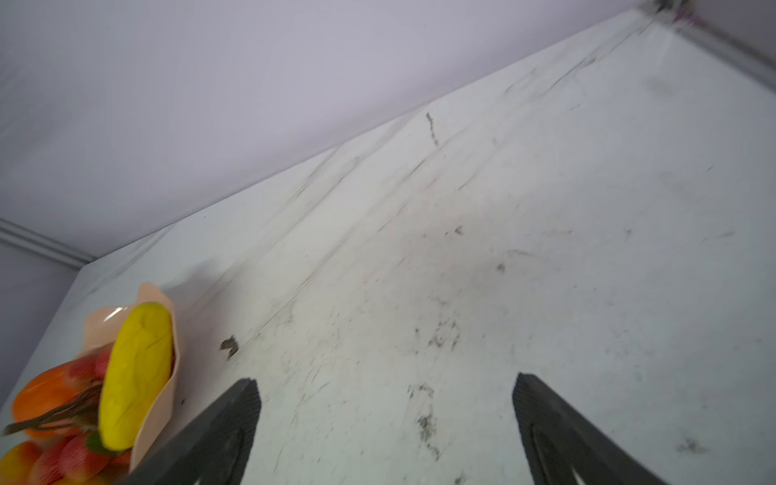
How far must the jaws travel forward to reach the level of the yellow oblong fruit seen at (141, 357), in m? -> Around 0.118 m forward.
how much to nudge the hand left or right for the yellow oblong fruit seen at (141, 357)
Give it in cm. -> For the yellow oblong fruit seen at (141, 357): 22.2 cm left.
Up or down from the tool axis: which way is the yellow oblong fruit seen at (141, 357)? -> To aim directly at the yellow oblong fruit seen at (141, 357), the end effector must shift, in its own frame, down.
